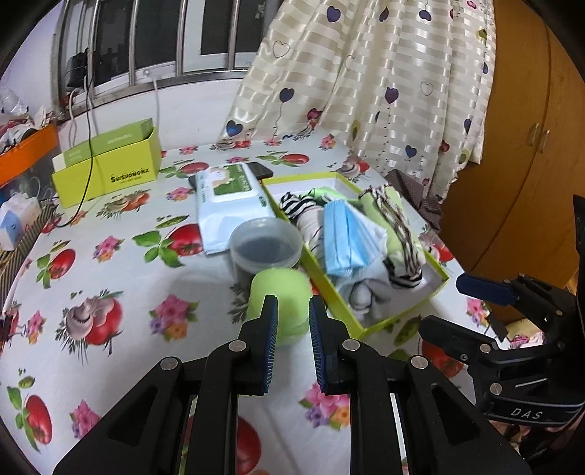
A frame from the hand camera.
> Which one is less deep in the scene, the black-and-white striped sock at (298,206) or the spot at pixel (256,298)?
The spot at pixel (256,298).
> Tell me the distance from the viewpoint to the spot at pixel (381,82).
0.478 m.
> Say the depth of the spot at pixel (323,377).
0.068 m.
